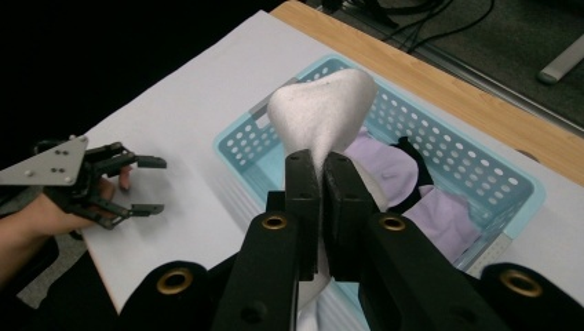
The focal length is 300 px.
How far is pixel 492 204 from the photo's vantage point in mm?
339

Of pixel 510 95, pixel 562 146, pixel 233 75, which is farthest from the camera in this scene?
pixel 510 95

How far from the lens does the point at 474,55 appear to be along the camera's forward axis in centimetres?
131.5

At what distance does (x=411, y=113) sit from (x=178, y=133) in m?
0.364

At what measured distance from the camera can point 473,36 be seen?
1363 mm

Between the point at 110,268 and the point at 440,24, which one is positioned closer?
the point at 110,268

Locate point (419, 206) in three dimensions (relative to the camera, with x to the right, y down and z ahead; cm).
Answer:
(14.8, 4.7, 34.5)

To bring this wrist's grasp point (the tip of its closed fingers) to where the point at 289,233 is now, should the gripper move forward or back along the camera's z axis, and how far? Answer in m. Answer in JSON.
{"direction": "back", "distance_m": 0.043}

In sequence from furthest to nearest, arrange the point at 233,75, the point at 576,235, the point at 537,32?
the point at 537,32
the point at 233,75
the point at 576,235

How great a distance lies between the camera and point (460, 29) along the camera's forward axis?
1394 millimetres

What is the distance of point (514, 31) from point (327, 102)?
5.449ft

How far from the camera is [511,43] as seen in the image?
1.309 metres

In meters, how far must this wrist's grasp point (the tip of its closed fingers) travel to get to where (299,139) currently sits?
0.027

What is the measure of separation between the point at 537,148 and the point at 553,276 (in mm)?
177

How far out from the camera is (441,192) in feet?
1.191

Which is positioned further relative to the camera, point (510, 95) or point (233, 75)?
point (510, 95)

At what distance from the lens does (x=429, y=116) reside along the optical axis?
337 mm

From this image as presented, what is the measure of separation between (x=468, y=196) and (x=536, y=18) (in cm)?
150.5

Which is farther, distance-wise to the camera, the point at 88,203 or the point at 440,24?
the point at 440,24

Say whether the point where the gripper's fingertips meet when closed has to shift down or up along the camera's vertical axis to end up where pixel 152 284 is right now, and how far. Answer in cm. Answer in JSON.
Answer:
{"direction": "down", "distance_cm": 1.6}

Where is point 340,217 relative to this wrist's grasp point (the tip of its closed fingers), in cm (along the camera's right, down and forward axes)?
(0.4, 0.7, -3.4)

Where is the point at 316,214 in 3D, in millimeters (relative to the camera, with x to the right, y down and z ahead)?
(7, 13, 81)

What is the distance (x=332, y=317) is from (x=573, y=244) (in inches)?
10.75

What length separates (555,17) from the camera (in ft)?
4.368

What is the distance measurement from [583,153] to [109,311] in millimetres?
683

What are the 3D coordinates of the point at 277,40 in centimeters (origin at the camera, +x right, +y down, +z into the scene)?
(-2.7, -23.7, 57.0)

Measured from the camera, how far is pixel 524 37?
1.310m
